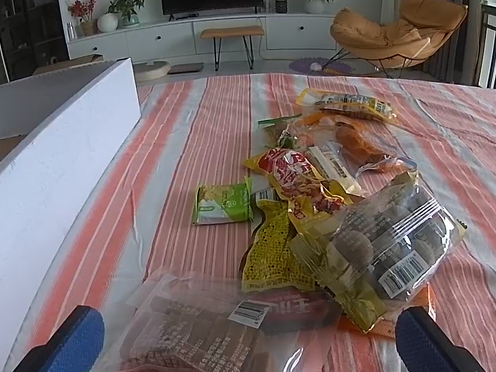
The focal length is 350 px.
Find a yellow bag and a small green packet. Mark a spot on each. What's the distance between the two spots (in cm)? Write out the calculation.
Yellow bag: at (350, 102), depth ≈ 46.6 cm
Small green packet: at (224, 204), depth ≈ 31.5 cm
Offset across the image ≈ 22.7 cm
Depth offset = 46.6 - 31.5 = 15.1 cm
Straight-line distance = √(offset across the image² + depth offset²) = √(22.7² + 15.1²) = 27.3 cm
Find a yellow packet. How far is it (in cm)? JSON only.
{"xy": [271, 256], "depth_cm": 25.0}
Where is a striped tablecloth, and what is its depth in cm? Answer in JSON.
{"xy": [495, 183], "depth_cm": 33.4}
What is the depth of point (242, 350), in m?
0.179
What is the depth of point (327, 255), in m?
0.199
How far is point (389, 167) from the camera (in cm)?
35.6
